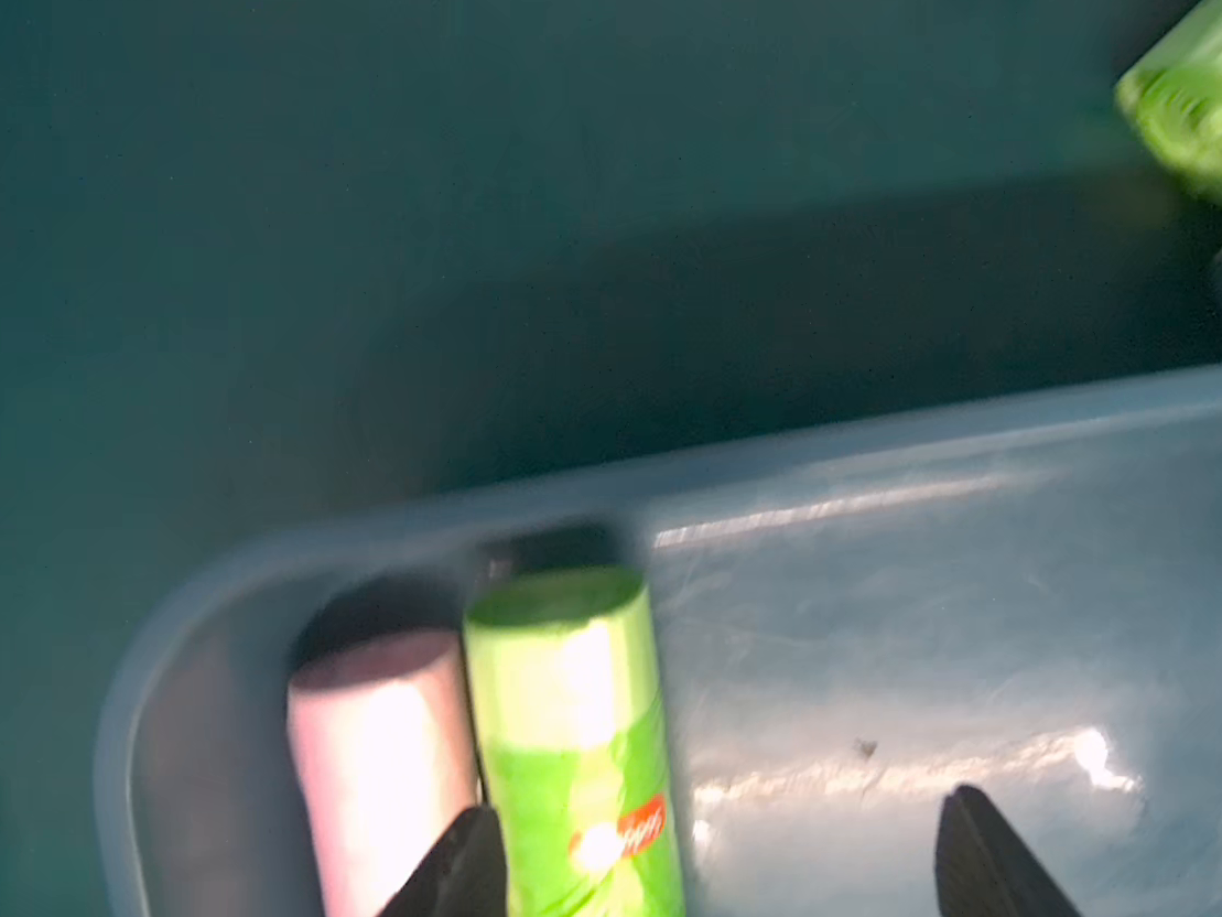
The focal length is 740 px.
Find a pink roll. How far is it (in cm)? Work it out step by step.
Location: (380, 718)
Edge pixels: (306, 805), (477, 783)
Size in pixels = sqrt((477 - 306)^2 + (805 - 783)^2) = 172 px
Real size: about 4.2 cm
Depth = focal length * real size / size in pixels = 740 * 4.2 / 172 = 18.1 cm
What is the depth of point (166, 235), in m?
0.209
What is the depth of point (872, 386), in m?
0.216
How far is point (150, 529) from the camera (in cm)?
21.6
